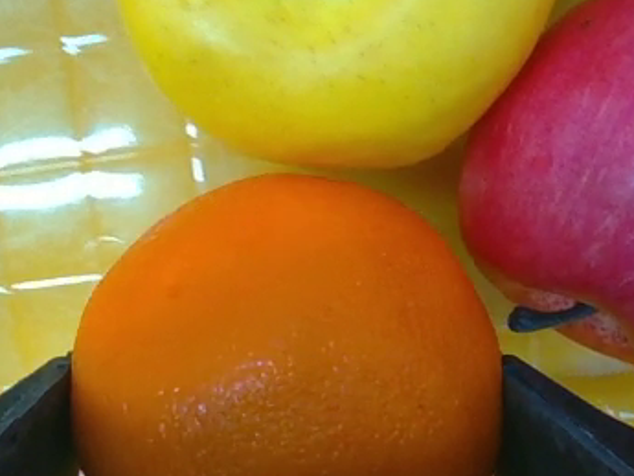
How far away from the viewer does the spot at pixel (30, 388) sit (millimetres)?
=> around 132 mm
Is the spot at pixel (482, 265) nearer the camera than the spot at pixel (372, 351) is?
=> no
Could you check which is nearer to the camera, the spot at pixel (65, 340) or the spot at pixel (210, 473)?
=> the spot at pixel (210, 473)
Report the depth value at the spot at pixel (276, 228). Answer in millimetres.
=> around 124 mm
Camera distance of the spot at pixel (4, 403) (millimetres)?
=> around 124 mm
